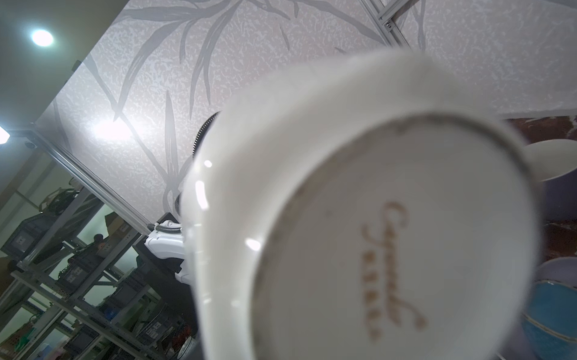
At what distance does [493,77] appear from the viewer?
1.775 feet

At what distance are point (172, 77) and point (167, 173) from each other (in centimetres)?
30.0

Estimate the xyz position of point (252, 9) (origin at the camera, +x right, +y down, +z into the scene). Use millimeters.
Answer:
(-113, -492, 629)

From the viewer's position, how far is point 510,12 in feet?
1.413

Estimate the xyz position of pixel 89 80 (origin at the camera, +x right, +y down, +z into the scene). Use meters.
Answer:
(-0.622, -0.294, 0.618)

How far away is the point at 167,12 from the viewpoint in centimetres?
60.4

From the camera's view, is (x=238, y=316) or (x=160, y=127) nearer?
(x=238, y=316)

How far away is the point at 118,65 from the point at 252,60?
1.367 ft

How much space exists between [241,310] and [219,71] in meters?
0.724

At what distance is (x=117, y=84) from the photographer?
630 mm

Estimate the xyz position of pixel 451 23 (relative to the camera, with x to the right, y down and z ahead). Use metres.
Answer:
(0.404, -0.366, 0.527)

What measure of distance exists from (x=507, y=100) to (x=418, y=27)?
294 mm

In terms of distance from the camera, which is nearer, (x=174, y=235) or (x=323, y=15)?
(x=174, y=235)

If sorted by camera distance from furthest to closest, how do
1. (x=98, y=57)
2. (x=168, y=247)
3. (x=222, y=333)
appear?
(x=98, y=57)
(x=168, y=247)
(x=222, y=333)

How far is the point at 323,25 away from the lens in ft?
2.166

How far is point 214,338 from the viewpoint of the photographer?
0.210ft

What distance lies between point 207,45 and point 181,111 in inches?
8.30

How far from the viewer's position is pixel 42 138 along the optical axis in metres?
0.627

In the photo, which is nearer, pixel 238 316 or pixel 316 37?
pixel 238 316

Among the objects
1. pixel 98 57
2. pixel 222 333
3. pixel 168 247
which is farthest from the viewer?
pixel 98 57

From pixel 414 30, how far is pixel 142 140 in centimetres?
90.5

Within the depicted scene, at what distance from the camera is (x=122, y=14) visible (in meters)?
0.592

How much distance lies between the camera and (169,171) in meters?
0.706
